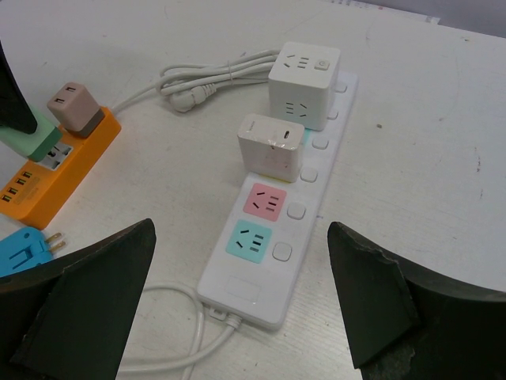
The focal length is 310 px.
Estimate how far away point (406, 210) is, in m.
0.313
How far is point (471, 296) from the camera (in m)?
0.063
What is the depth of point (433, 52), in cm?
42.0
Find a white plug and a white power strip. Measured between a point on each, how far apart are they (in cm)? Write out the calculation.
White plug: pixel (269, 142), depth ≈ 26.1 cm
White power strip: pixel (250, 273), depth ≈ 26.5 cm
Difference in the image plane ≈ 11.3 cm
Depth difference = 26.5 - 26.1 = 0.4 cm
Straight-line distance = √(difference in the image plane² + depth difference²) = √(11.3² + 0.4²) = 11.3 cm
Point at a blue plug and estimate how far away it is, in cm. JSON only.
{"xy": [25, 249], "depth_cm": 31.0}
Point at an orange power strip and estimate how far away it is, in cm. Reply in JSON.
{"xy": [37, 191], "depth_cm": 32.2}
